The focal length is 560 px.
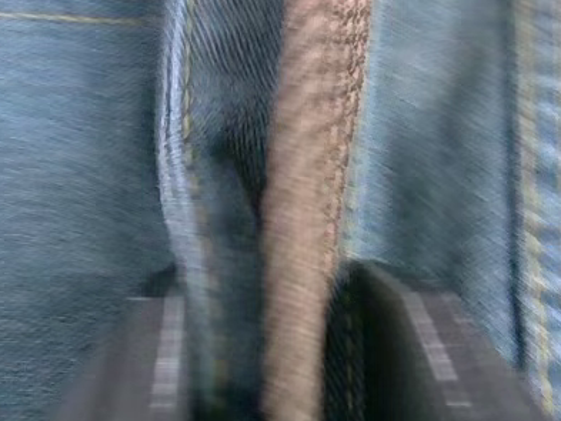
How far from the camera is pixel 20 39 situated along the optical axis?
110 mm

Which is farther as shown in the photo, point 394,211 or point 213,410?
point 394,211

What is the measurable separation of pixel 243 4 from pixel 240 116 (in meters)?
0.019

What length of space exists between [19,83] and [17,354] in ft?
0.169

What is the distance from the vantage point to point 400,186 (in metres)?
0.109

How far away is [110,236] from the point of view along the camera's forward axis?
100 millimetres

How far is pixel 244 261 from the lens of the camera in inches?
3.11

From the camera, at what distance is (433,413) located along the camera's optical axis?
63 millimetres

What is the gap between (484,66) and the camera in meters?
0.125

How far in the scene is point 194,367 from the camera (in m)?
0.072

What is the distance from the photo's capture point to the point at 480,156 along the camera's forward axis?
11.6 cm

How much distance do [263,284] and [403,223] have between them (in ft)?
0.129

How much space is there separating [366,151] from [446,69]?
0.035 meters

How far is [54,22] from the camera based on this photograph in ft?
0.369

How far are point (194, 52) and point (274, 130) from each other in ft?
0.062

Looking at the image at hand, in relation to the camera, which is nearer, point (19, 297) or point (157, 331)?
point (157, 331)

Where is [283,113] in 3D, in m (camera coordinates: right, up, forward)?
(0.000, 0.014, 0.081)

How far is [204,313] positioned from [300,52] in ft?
0.129

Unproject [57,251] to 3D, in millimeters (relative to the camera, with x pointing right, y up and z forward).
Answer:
(-40, -7, 97)

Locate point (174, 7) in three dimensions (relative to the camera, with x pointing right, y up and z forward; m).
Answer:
(-0.017, 0.031, 0.089)

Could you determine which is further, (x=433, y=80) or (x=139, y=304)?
(x=433, y=80)
